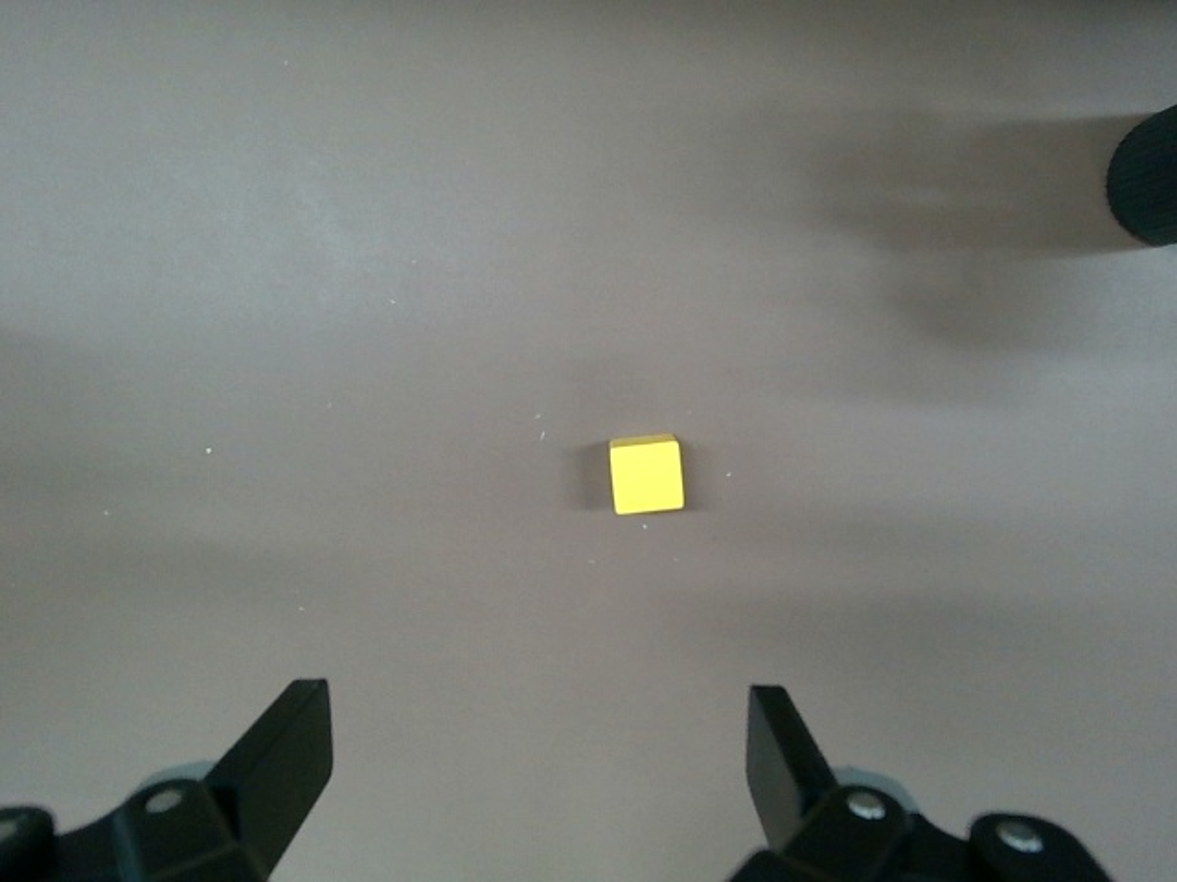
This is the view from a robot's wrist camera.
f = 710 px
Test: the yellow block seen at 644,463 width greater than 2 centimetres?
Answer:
yes
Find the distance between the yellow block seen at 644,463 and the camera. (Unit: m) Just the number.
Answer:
0.508
